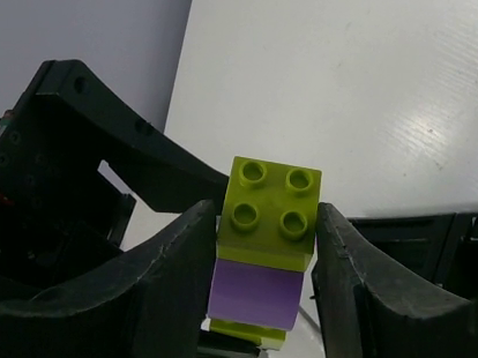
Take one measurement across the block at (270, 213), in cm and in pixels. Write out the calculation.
True size ~ 3.4 cm
Opposite edges: (261, 264), (279, 164)
Apparent size = sqrt((279 - 261)**2 + (264 - 164)**2) = 102 px
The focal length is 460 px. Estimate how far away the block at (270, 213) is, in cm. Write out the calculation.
Depth = focal length * true size / apparent size = 460 * 3.4 / 102 = 15.3 cm
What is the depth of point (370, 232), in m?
0.400
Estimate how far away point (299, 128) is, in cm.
51.0
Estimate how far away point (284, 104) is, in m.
0.523
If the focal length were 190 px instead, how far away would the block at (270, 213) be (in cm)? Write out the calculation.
Depth = focal length * true size / apparent size = 190 * 3.4 / 102 = 6.3 cm
